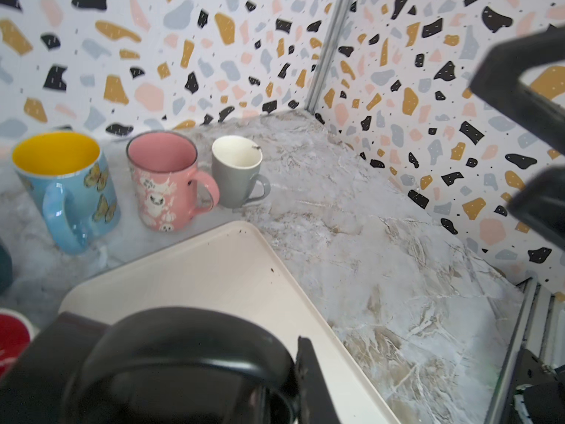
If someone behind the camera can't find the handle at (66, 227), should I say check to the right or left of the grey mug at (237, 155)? left
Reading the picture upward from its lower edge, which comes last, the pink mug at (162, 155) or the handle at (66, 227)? the pink mug
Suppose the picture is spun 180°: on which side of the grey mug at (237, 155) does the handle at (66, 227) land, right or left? right
